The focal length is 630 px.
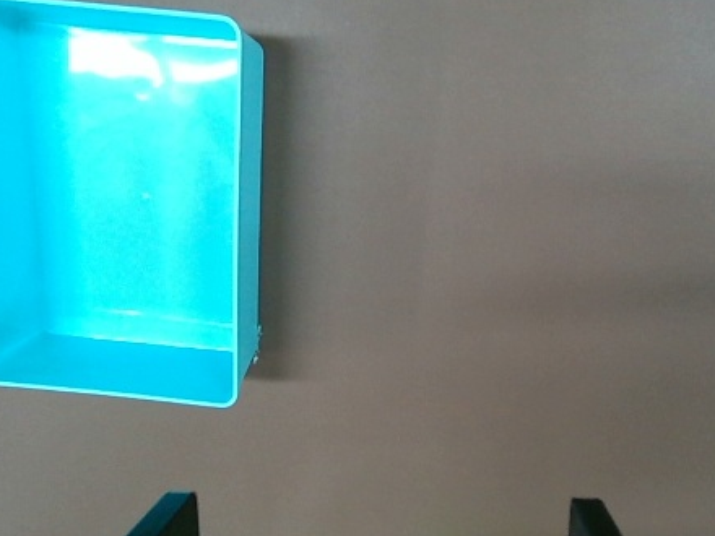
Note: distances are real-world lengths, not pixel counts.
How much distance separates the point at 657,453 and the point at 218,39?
602 millimetres

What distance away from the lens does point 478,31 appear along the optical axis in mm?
559

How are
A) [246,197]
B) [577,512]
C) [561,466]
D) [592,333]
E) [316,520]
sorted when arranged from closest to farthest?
[577,512], [246,197], [592,333], [561,466], [316,520]

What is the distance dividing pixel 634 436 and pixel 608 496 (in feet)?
0.254

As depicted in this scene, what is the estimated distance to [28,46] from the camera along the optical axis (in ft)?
2.004

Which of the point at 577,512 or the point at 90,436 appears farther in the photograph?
the point at 90,436

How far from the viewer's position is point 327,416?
0.669 m

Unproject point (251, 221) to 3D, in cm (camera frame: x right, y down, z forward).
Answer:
(-9.5, -4.2, 59.2)

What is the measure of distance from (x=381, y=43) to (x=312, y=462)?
1.422 feet

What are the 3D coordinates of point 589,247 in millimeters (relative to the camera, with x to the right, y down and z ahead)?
(225, -20, 593)

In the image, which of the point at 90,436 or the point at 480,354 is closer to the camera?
the point at 480,354

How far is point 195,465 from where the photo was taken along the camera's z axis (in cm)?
70.2

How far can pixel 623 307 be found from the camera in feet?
1.980

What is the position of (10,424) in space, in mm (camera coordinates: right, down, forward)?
(-373, 171, 714)

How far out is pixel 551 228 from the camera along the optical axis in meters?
0.593

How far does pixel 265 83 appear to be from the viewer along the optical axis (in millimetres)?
592

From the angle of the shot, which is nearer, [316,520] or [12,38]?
[12,38]

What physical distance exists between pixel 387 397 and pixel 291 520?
0.622ft

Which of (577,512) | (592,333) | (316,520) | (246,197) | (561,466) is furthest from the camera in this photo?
(316,520)

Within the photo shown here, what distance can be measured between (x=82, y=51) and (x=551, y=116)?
16.98 inches

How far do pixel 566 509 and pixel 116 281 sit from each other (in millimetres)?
535

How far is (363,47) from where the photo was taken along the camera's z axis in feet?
1.885

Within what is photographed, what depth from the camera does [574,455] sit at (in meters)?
0.648
